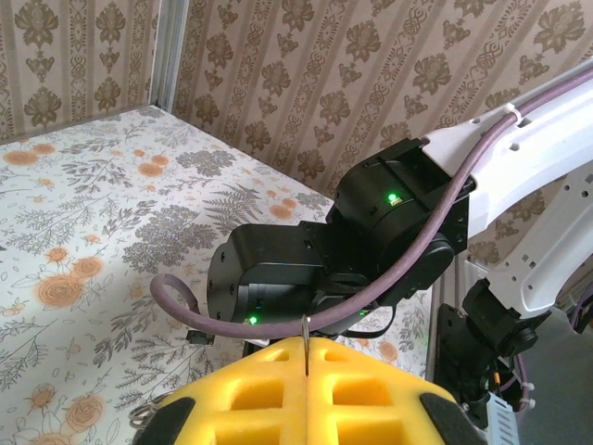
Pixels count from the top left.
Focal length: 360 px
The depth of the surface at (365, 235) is 9 in.
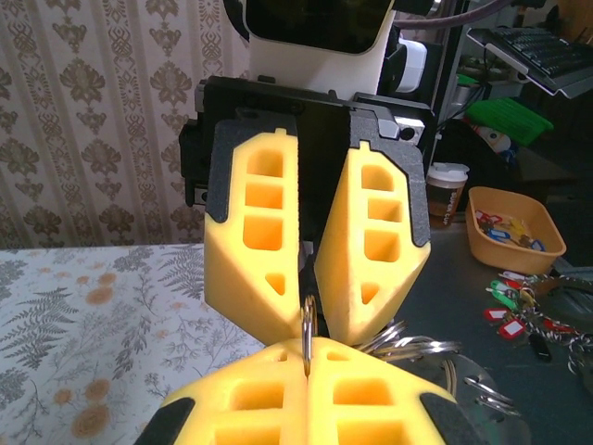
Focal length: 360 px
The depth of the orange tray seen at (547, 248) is 29 in.
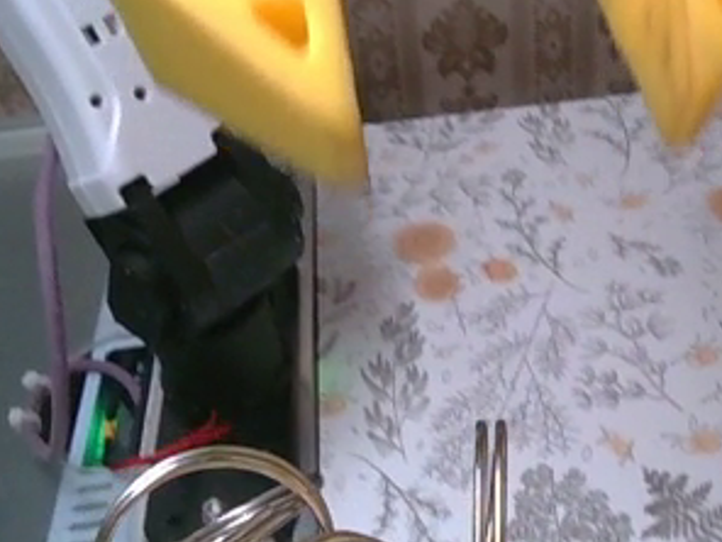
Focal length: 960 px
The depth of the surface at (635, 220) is 23 in.
